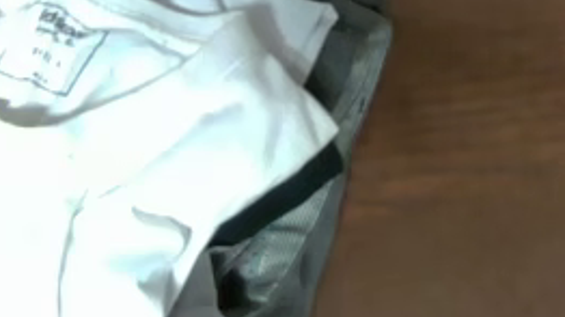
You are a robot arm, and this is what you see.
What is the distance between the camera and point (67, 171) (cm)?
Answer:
approx. 34.2 cm
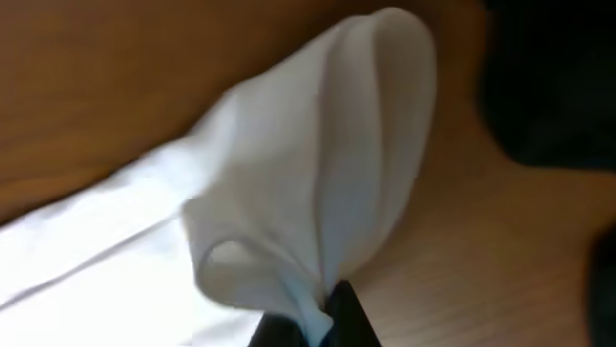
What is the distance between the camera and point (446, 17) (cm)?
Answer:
approx. 24.2 cm
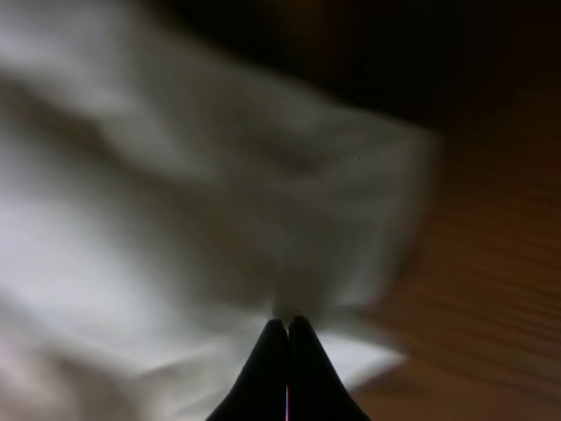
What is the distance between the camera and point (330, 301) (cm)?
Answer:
approx. 14.4 cm
